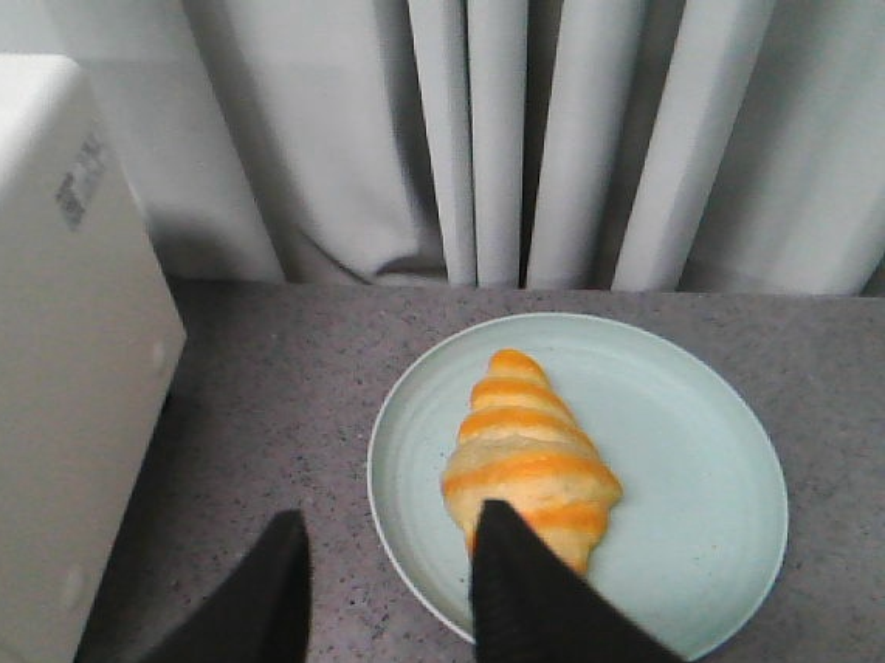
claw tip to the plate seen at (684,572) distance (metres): 0.292
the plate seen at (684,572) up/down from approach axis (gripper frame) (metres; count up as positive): -0.154
